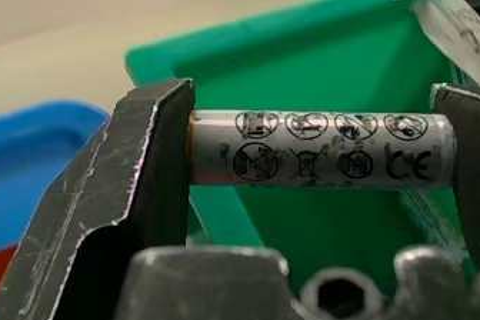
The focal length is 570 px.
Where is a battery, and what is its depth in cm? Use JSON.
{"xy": [320, 147], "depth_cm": 9.9}
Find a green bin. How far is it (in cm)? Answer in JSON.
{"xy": [296, 55], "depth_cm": 19.3}
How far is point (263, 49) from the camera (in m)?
0.185
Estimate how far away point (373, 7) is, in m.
0.207
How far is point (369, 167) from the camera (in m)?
0.099
